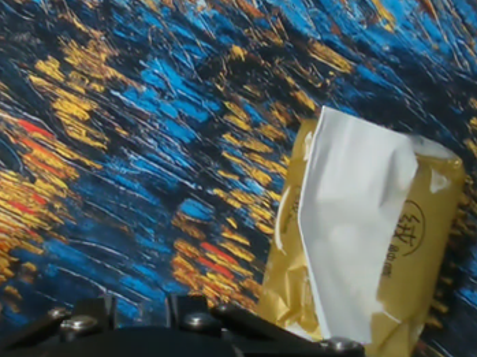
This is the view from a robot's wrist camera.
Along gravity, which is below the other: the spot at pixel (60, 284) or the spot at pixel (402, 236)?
spot at pixel (60, 284)
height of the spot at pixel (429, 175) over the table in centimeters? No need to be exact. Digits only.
6
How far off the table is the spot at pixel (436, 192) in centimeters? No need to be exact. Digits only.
6
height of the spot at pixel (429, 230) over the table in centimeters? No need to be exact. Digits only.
6
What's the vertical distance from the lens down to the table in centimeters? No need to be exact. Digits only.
40
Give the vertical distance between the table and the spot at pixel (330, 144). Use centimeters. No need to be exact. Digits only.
7
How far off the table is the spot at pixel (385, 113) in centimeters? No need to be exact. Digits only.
0
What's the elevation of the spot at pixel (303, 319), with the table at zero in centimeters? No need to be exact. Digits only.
5
